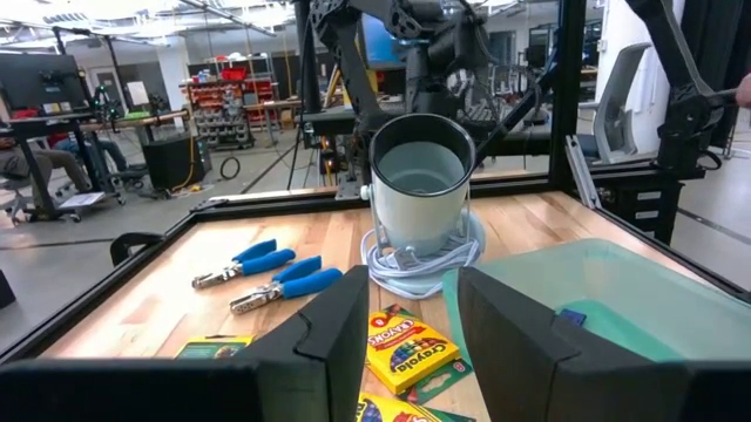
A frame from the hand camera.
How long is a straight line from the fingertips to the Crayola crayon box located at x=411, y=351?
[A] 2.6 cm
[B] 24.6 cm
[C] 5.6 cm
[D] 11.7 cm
[B] 24.6 cm
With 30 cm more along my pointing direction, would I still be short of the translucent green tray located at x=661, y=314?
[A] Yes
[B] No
[B] No
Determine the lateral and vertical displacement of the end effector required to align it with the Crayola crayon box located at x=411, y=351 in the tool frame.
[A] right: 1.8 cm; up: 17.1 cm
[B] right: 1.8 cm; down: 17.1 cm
[B] right: 1.8 cm; down: 17.1 cm
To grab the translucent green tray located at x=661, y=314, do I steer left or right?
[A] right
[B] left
[A] right
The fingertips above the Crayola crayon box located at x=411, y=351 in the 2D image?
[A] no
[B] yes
[B] yes
